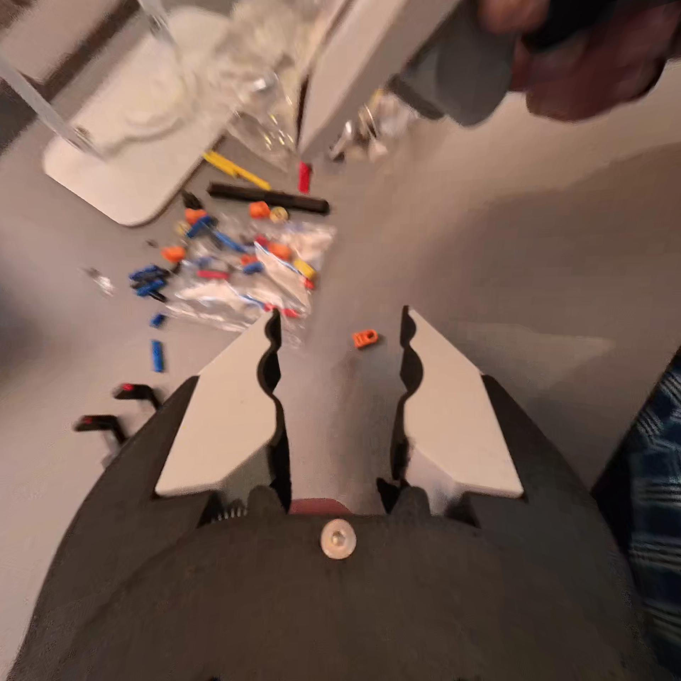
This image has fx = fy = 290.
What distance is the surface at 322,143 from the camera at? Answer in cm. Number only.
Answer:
9.9
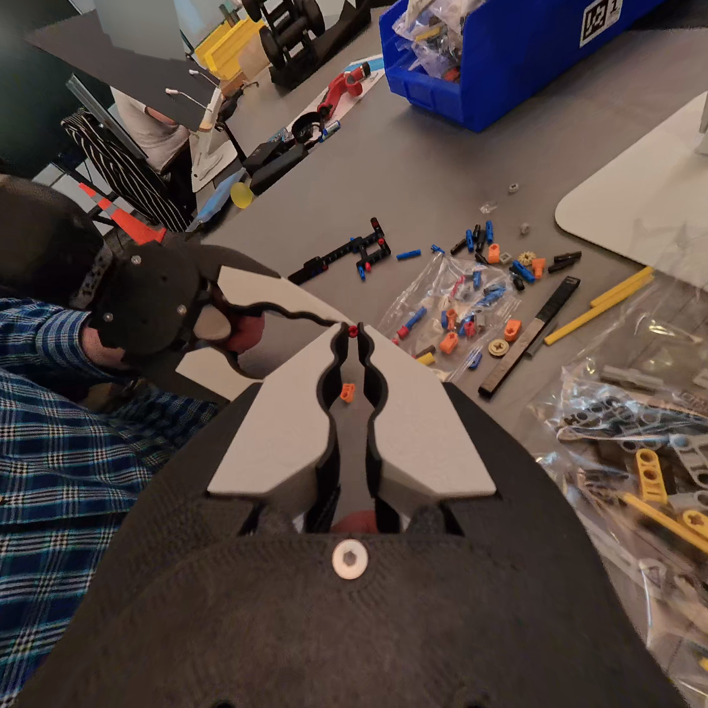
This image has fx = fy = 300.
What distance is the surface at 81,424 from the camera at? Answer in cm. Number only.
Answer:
22.9
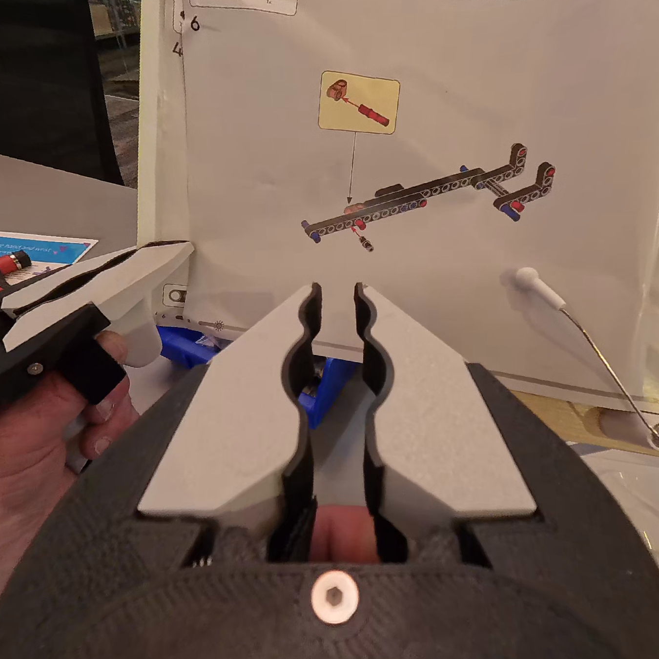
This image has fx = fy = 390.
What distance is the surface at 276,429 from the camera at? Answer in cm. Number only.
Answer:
7.7
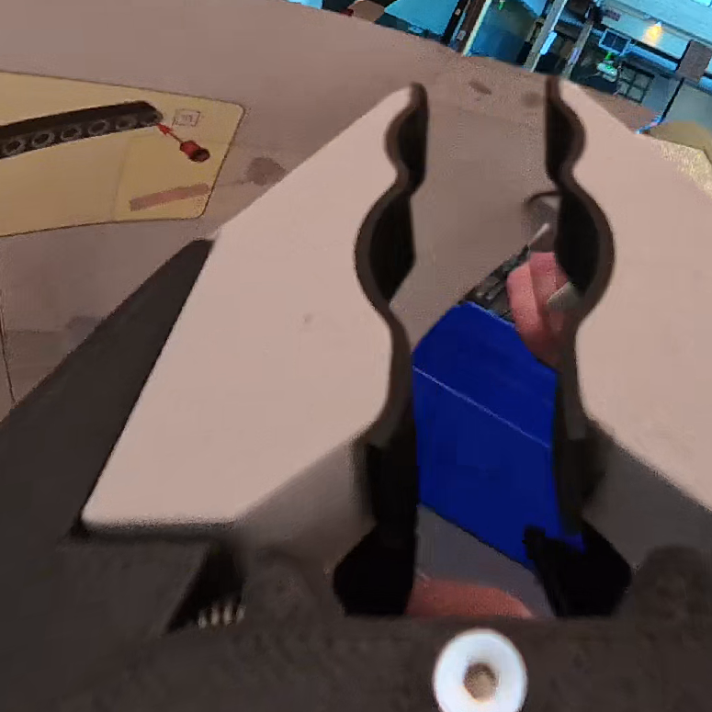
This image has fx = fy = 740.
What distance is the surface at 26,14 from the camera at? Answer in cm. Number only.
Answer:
11.4
